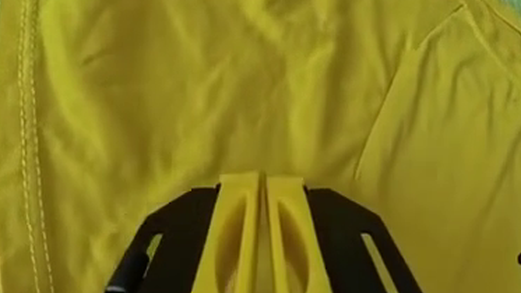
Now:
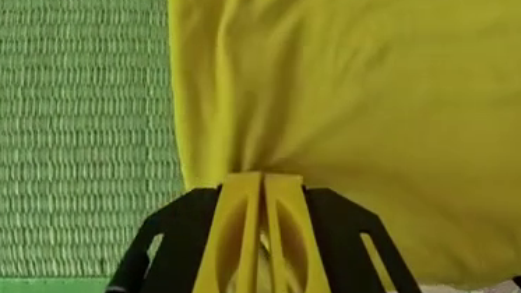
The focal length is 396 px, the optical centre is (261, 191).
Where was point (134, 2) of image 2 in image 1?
out of view
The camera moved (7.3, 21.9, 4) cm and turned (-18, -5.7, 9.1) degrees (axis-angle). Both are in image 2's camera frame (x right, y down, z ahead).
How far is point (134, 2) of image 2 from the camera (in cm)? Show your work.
In image 1: out of view, so can't triangulate
Estimated depth ≈ 17.5 cm
